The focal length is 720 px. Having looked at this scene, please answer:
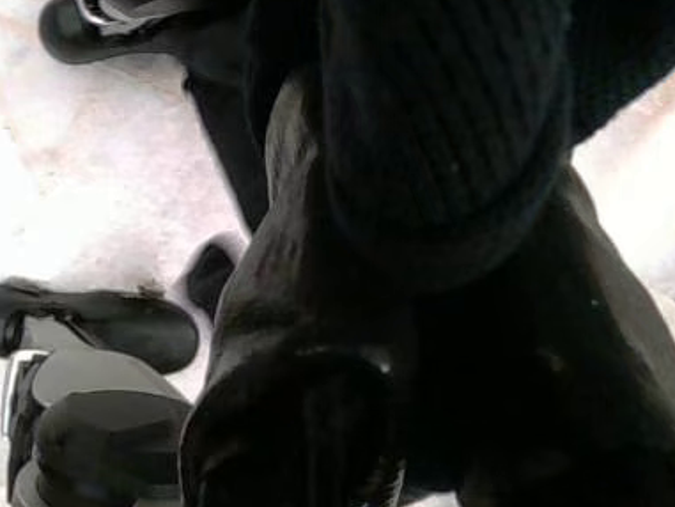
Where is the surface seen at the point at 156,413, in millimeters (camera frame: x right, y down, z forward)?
(-78, 69, 311)

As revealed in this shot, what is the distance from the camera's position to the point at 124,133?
23.97 inches

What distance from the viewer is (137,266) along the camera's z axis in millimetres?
628

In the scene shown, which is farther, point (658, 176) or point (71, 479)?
point (658, 176)

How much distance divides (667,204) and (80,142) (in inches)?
24.09

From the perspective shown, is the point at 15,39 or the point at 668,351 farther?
the point at 15,39

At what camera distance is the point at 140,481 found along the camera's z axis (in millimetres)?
275

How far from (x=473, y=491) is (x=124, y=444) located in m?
0.237

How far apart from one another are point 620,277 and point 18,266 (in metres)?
0.609

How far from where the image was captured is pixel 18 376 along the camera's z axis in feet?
1.410

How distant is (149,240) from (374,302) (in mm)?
590

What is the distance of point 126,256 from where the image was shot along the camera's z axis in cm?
62.3

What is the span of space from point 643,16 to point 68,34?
55.3 cm

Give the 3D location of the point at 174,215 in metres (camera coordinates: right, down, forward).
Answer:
(-0.146, -0.034, 0.632)

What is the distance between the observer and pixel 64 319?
563 millimetres

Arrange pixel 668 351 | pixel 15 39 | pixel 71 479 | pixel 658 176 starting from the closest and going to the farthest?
pixel 668 351, pixel 71 479, pixel 15 39, pixel 658 176

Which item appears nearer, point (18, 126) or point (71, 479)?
point (71, 479)

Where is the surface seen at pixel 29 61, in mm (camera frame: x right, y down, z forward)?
(-259, -161, 576)

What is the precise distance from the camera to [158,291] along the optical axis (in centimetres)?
63.5

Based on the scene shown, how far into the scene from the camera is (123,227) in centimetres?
61.8

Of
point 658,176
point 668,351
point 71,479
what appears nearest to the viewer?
point 668,351

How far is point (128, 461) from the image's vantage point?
0.912 feet

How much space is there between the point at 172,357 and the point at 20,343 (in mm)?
128
